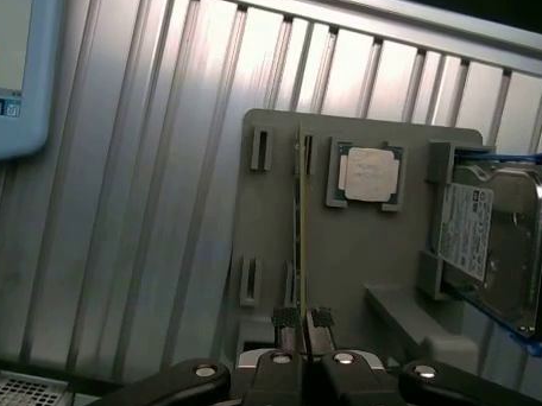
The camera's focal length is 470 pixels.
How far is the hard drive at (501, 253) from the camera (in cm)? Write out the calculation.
Real span ≈ 9.8 cm
Edge pixels: (494, 318), (513, 163)
Span in pixels = √((513 − 494)² + (318 − 163)²) = 156 px
Depth = focal length × real span ÷ span in pixels = 470 × 9.8 ÷ 156 = 29.5 cm
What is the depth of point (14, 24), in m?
0.350
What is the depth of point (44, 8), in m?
0.351
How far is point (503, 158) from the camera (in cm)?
31.6
